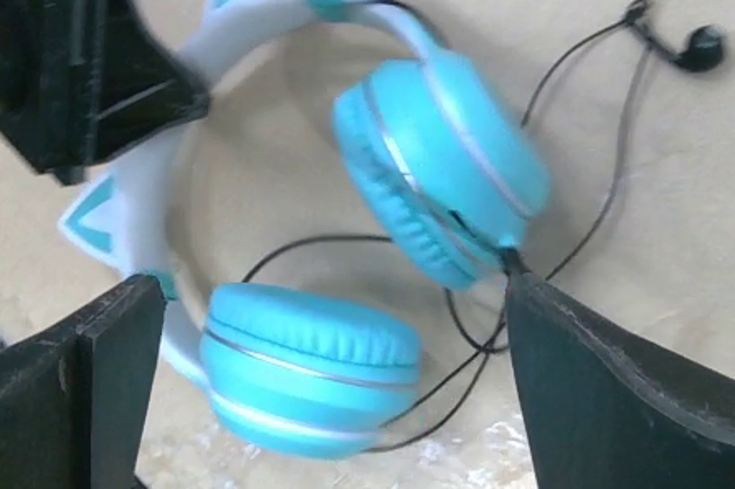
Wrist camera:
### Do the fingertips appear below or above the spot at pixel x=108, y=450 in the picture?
In the picture, the fingertips are above the spot at pixel x=108, y=450.

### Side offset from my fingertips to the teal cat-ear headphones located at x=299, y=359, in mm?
Just about 12 millimetres to the left.

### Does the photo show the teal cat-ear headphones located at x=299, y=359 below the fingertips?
Yes.

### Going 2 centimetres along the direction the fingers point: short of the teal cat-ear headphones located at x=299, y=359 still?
yes

